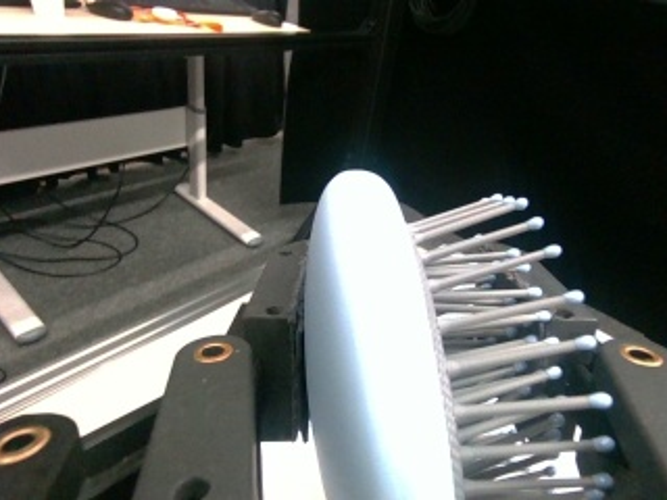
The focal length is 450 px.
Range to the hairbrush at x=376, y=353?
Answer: 6.6 cm.
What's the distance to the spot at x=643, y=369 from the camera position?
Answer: 6.9 cm.
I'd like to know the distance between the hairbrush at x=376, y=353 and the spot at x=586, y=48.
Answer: 121.7 cm.
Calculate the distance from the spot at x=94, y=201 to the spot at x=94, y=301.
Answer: 56.1 cm.
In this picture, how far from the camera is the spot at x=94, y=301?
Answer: 135.1 cm.
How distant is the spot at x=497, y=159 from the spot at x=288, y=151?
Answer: 70.9 cm.
